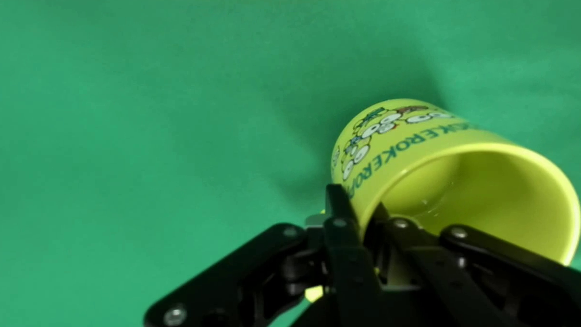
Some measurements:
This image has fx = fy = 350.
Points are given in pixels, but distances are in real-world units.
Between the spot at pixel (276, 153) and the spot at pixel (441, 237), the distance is 13.3 centimeters.
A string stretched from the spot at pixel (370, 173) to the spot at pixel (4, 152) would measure 24.9 centimeters.
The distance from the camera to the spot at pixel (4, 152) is 24.1 centimeters.
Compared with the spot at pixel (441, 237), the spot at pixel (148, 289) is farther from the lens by 16.2 centimeters.
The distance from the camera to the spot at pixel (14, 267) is 28.1 centimeters.
